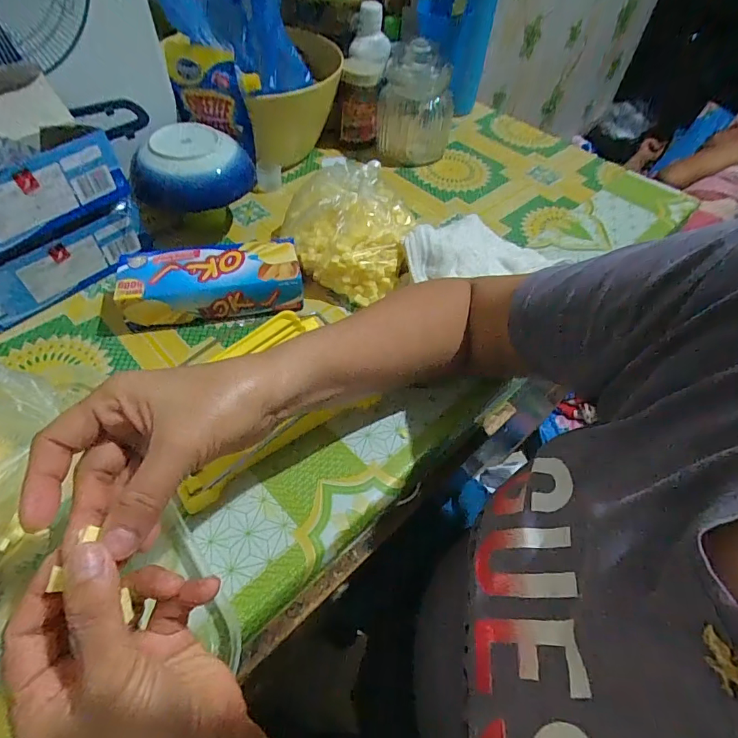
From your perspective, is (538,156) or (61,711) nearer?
(61,711)

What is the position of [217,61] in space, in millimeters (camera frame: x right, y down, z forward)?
(-171, -348, 503)

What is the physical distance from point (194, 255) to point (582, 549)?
0.424 metres

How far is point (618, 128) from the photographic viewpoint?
2192 mm

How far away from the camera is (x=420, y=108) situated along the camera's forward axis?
0.621 m

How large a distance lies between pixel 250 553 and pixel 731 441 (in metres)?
0.300

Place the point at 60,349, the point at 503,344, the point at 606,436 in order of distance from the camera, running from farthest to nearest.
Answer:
the point at 60,349
the point at 503,344
the point at 606,436

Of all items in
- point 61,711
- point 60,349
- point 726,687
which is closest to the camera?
point 726,687

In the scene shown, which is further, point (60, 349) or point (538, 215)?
point (538, 215)

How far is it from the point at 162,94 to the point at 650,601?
63.8 cm

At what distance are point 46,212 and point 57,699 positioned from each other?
0.398 meters

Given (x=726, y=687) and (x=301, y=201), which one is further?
(x=301, y=201)

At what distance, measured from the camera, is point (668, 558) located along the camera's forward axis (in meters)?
0.187

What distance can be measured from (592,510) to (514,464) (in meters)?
0.326

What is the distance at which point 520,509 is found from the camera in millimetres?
273

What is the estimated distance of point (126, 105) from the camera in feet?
1.619

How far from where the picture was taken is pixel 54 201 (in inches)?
16.32

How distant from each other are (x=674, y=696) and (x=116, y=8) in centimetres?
65.7

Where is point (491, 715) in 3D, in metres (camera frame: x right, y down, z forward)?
(0.063, 0.178, 0.228)

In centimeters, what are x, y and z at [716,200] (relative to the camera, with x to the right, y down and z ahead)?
(118.6, -57.6, 151.7)

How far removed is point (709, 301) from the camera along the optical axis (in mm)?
212

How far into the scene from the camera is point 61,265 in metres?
0.455

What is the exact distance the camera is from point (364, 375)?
0.319 metres
